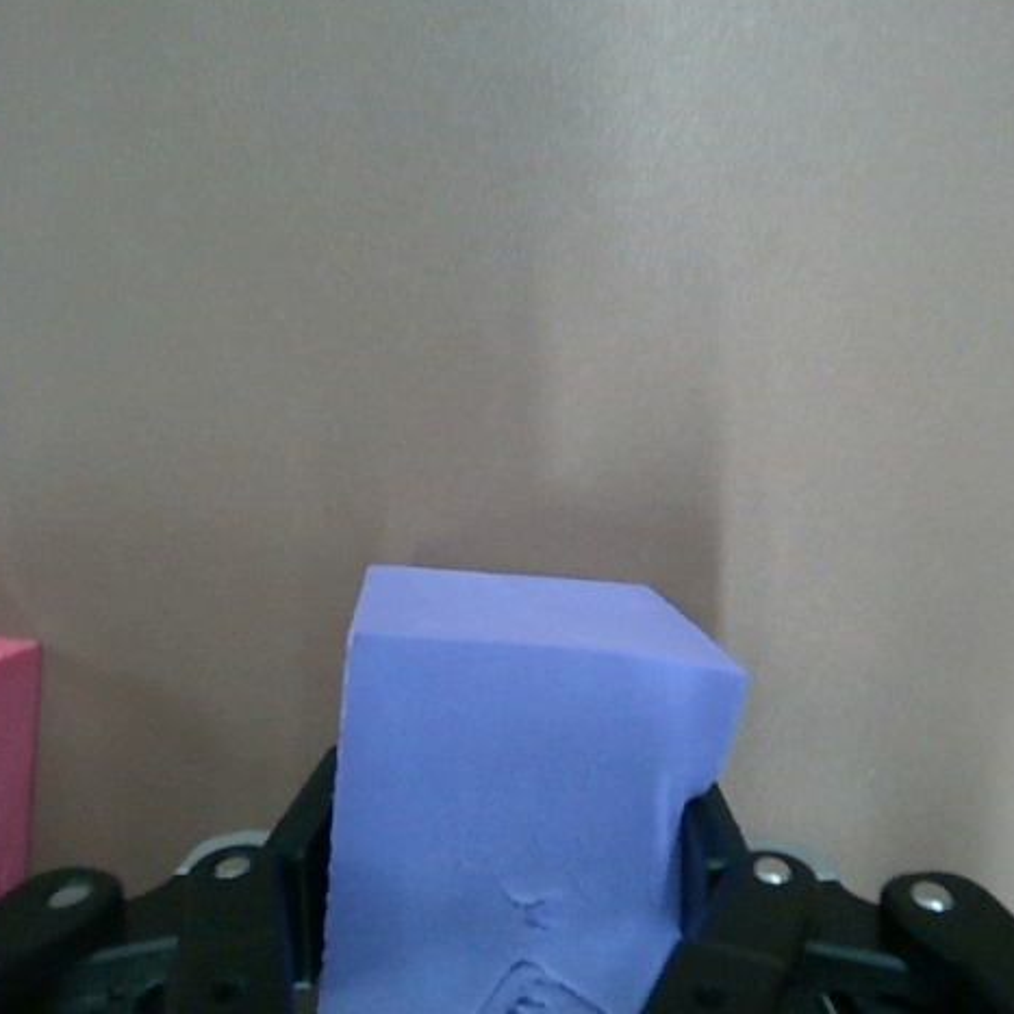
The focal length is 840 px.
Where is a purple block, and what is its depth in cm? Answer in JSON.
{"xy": [535, 721], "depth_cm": 11.9}
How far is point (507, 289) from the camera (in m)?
0.179
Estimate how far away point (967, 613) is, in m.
0.191
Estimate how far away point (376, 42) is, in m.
0.173
